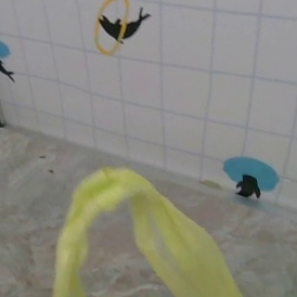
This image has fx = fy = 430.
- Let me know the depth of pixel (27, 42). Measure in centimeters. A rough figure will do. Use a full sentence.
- Along the camera's viewing axis, pixel (27, 42) is 78cm out.
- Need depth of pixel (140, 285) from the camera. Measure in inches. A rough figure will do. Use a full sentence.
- The camera is separated from pixel (140, 285) by 21in.
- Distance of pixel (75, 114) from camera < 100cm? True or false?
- True
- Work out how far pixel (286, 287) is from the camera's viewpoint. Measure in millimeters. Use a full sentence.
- Measured from the camera, pixel (286, 287) is 530mm away.
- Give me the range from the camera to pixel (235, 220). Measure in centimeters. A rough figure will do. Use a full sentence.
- Measured from the camera, pixel (235, 220) is 63cm away.
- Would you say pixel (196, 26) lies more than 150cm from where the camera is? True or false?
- False
